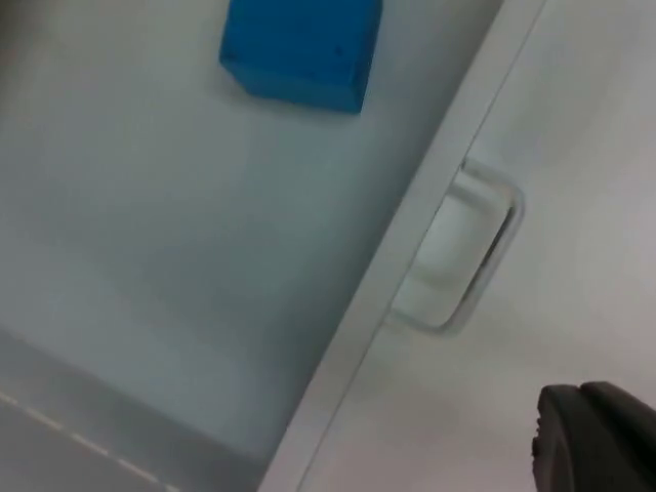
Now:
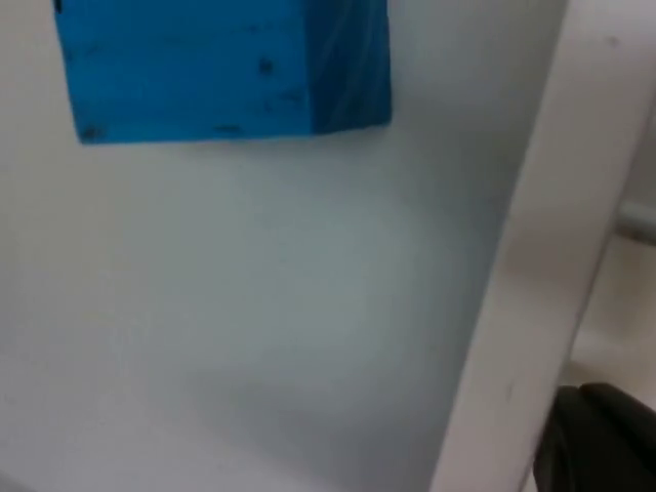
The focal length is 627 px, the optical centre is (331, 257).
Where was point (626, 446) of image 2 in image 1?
on the gripper
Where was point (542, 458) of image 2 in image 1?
on the gripper
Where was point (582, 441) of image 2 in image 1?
on the gripper
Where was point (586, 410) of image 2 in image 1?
on the gripper
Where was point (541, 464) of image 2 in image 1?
on the gripper
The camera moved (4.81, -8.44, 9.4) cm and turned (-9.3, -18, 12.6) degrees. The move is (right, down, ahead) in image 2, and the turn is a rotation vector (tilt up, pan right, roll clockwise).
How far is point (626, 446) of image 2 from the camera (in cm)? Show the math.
Match in image 1: it moves with the camera, so can't triangulate
Estimated depth ≈ 9.3 cm
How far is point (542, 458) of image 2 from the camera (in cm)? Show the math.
Match in image 1: it moves with the camera, so can't triangulate
Estimated depth ≈ 11.5 cm
